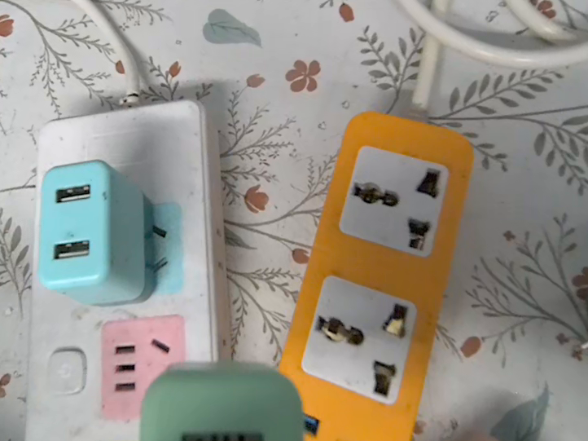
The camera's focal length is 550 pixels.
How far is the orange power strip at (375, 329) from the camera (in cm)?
19.2
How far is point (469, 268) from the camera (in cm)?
22.5
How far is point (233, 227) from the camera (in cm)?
25.0
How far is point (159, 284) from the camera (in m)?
0.22
